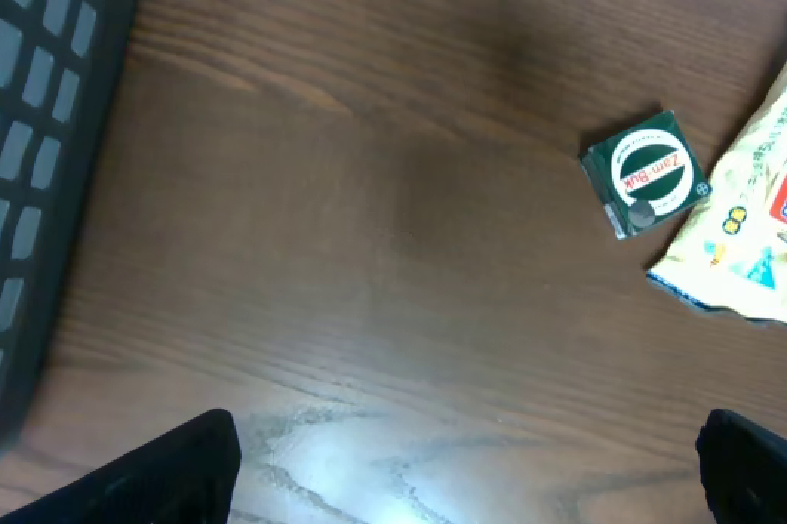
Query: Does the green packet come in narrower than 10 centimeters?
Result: yes
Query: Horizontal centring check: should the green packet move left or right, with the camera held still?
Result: left
